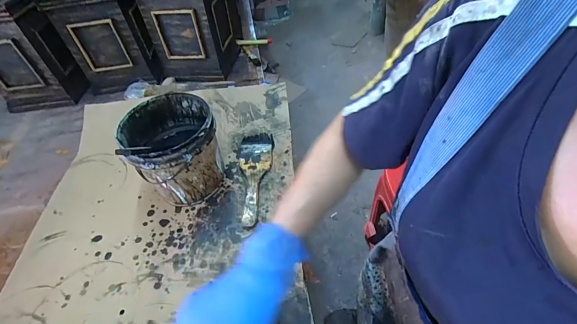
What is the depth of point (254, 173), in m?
0.669
